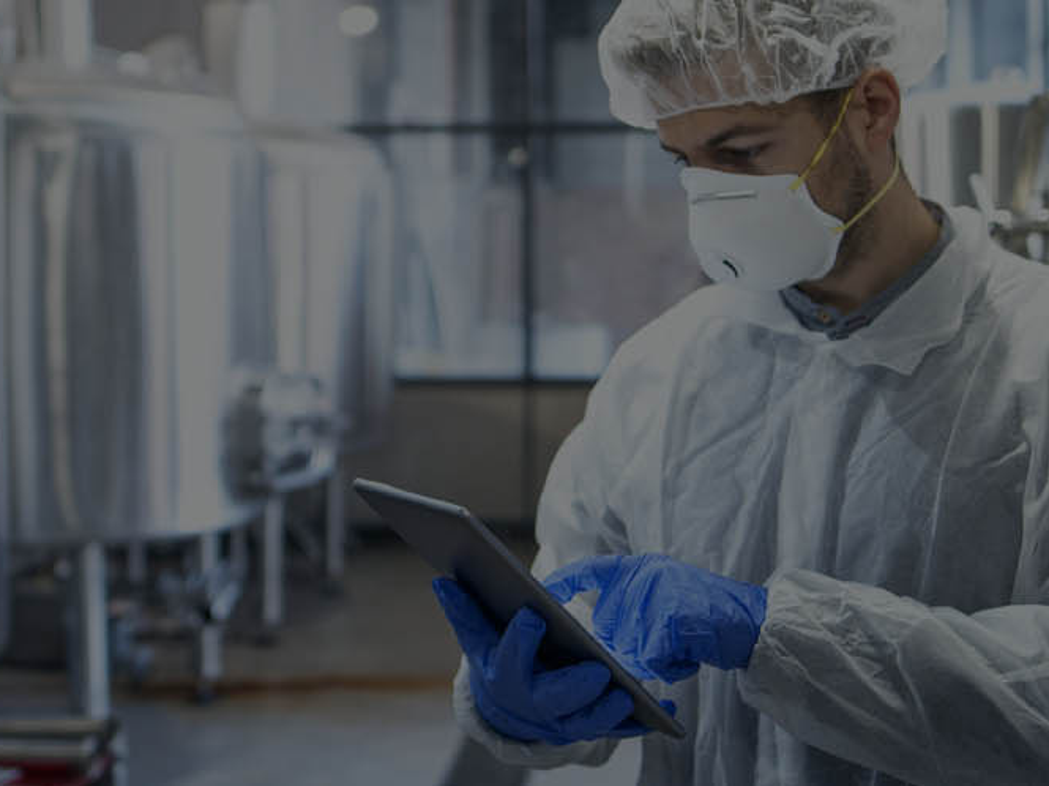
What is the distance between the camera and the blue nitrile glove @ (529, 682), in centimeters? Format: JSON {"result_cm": 204.3}
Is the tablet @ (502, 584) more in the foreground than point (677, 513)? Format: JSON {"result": true}
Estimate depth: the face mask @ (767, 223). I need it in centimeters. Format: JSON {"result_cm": 224.8}
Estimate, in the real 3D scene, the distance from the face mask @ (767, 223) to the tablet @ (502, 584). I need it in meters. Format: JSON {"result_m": 0.453}
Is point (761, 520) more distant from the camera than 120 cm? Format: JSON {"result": true}
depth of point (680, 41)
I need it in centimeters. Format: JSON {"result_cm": 222.3}
